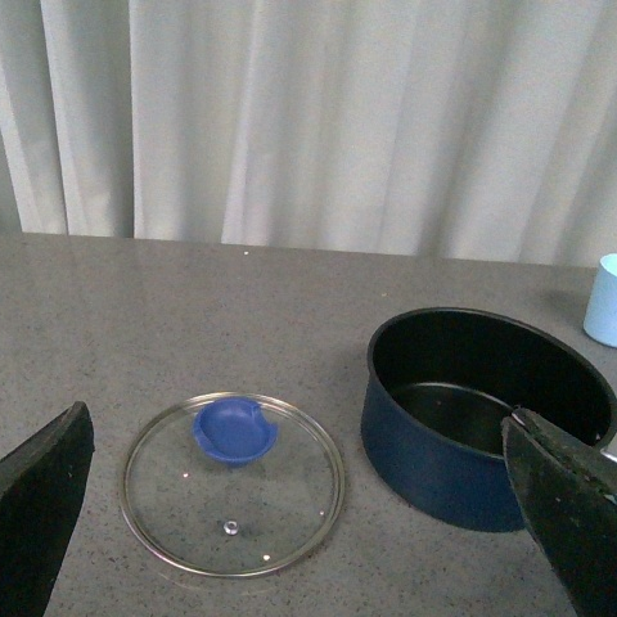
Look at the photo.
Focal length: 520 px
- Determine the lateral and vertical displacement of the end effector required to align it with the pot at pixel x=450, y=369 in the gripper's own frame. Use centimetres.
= right: 18, then down: 21
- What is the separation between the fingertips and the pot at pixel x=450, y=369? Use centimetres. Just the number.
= 41
